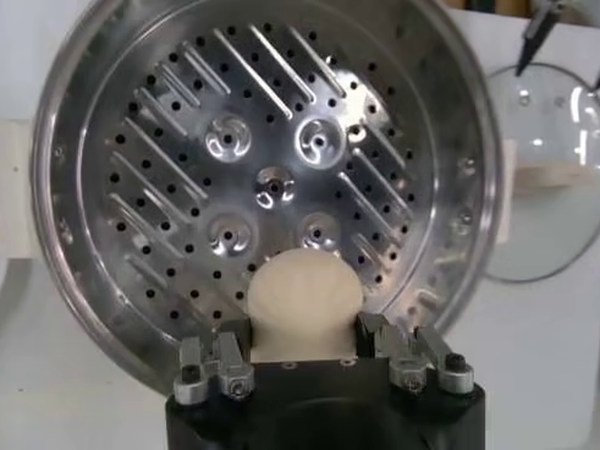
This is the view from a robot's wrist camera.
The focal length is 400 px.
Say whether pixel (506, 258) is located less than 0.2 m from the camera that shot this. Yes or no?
no
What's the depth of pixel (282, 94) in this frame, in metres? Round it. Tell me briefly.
Approximately 0.31 m.
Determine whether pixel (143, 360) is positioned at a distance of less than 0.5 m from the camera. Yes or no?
yes
